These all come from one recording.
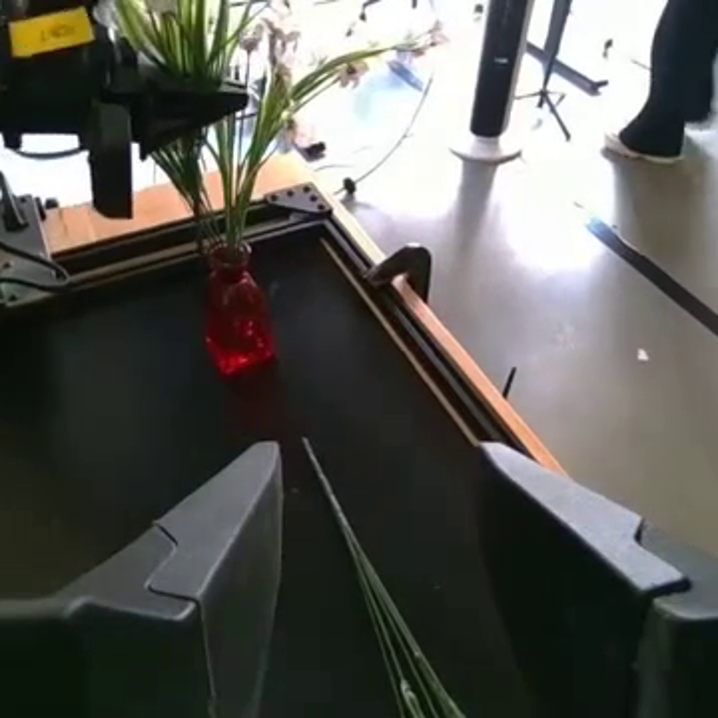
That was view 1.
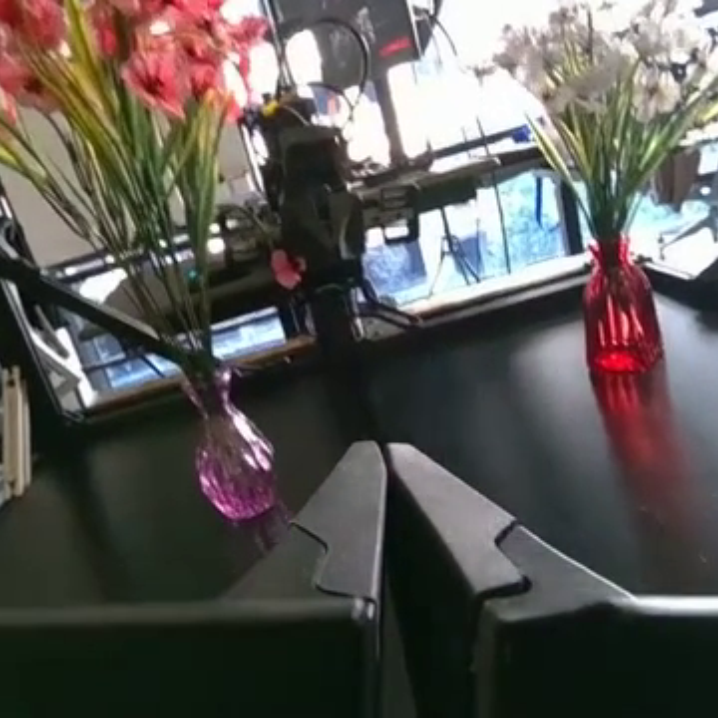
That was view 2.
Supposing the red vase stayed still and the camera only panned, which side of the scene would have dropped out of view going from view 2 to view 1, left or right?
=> left
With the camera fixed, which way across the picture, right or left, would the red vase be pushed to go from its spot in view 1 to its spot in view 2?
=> right
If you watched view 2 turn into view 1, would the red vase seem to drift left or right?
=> left
